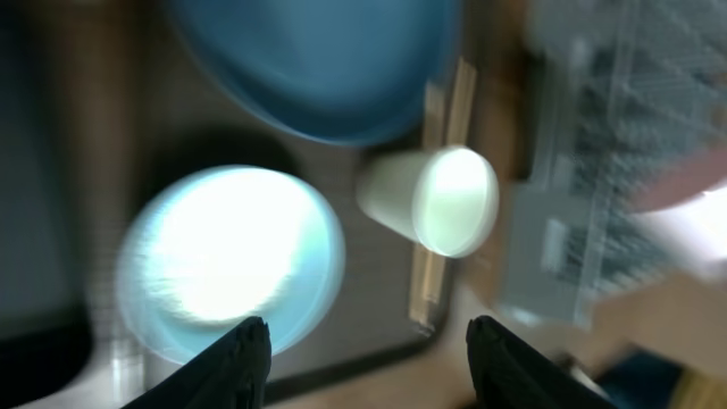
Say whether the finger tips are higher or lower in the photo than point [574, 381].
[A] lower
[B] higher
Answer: [B]
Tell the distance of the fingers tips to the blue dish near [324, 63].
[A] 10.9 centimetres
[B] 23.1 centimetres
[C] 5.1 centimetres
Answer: [B]
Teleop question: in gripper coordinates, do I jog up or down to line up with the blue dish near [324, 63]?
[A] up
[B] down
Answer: [A]
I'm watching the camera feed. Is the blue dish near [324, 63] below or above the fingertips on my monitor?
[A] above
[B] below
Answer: [A]
